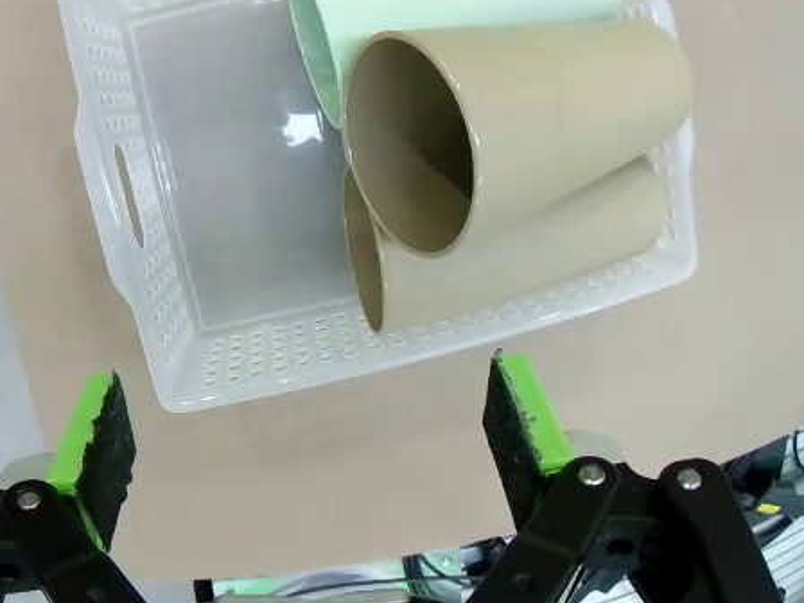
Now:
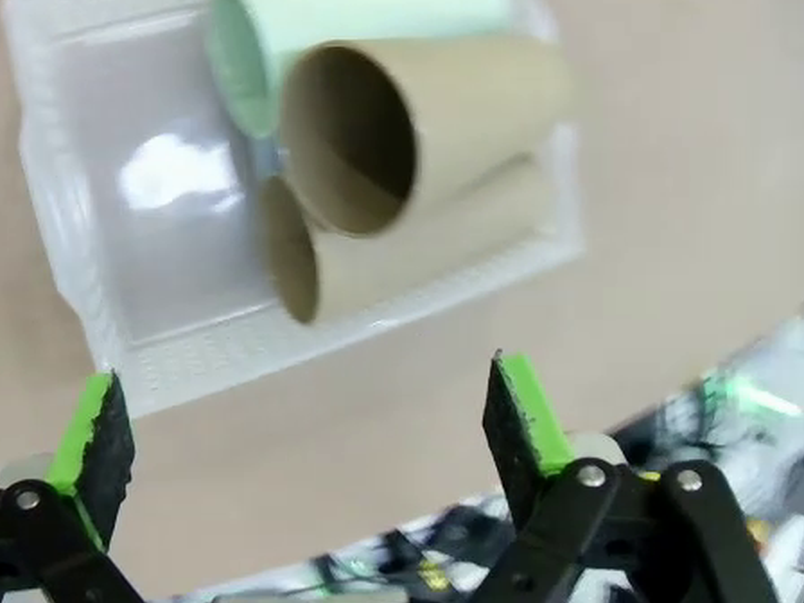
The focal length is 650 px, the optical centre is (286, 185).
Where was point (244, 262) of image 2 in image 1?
[326, 256]
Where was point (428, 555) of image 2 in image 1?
hidden
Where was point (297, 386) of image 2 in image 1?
[375, 388]
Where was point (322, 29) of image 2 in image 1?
[395, 13]
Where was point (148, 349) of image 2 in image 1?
[219, 336]
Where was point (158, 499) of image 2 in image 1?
[222, 486]
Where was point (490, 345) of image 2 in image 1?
[595, 361]
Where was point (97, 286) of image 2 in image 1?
[171, 271]
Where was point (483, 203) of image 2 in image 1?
[583, 214]
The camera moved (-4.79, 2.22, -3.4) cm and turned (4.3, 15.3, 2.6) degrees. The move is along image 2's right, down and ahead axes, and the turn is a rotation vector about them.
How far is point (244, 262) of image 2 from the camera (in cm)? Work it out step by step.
In image 1: (326, 256)
Lens distortion: small
Corrected for the turn = (326, 256) rotated by (-4.3, -15.3, -2.6) degrees = (154, 310)
Disparity in x = 154 − 244 = -90 px
Pixels from centre = 154 − 286 = -132 px
Depth = (focal length × move right − pixels from centre × move ahead) ÷ disparity = (650 × (-4.79) − (-132) × (-3.4)) ÷ (-90) = (-3113.5 − 448.8) ÷ (-90) = -3562.3 ÷ (-90) = 39.6 cm
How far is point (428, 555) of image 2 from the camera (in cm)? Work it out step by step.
In image 1: hidden, so can't triangulate
Depth by eye ≈ 58.3 cm
